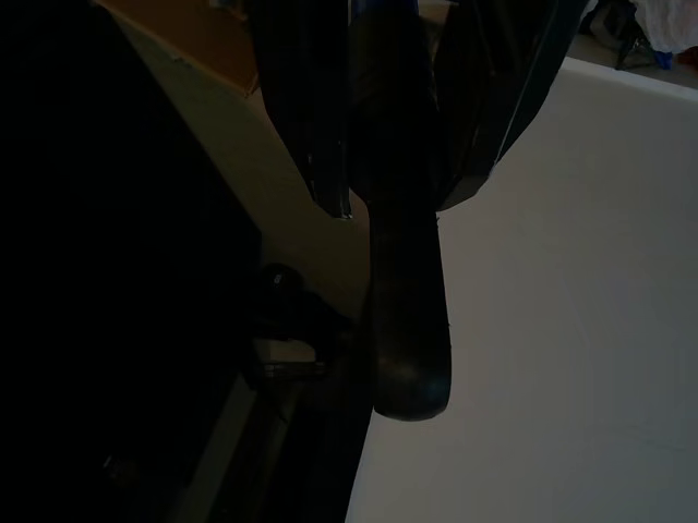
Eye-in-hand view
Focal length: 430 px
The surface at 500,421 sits 384 millimeters from the camera.
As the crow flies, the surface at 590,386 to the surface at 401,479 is 199 millimeters.
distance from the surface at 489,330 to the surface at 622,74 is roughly 463 millimeters
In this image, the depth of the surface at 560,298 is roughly 451 millimeters.
